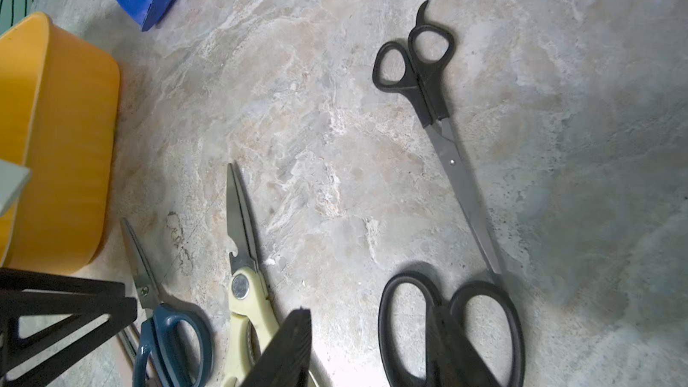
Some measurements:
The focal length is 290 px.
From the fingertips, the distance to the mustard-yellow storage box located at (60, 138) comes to 32.0 centimeters.
